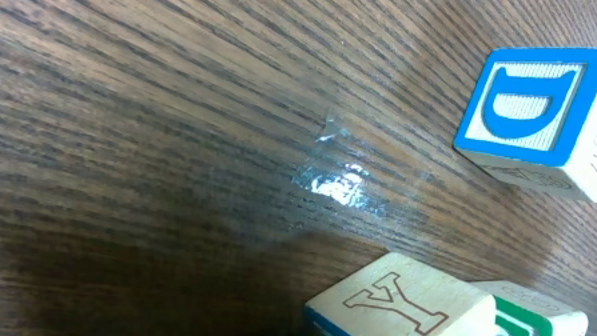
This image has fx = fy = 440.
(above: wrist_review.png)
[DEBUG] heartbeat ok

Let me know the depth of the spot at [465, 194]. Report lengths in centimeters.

13.0cm.

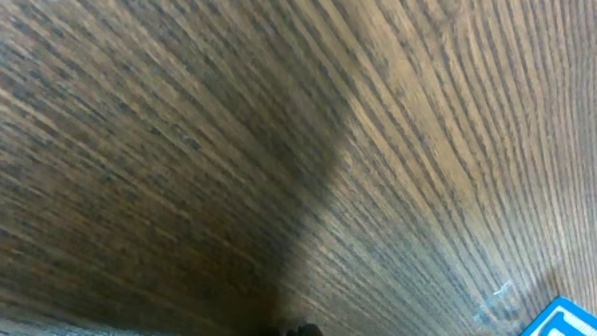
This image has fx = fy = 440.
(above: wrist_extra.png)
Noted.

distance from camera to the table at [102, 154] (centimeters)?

5.9cm.

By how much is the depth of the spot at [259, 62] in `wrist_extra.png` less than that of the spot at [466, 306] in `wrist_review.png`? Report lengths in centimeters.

2.2cm.

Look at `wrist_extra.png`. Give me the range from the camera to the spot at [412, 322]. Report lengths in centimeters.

12.4cm.

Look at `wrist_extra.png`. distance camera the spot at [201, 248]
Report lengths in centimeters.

7.4cm.

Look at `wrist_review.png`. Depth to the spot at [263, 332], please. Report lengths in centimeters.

9.3cm.

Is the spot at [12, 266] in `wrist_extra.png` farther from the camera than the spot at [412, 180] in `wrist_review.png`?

No.

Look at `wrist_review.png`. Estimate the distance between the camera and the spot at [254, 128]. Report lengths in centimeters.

8.1cm.

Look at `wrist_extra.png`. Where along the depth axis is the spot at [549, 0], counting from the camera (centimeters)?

9.3cm.

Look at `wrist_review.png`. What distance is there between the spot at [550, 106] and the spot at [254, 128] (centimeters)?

7.2cm.

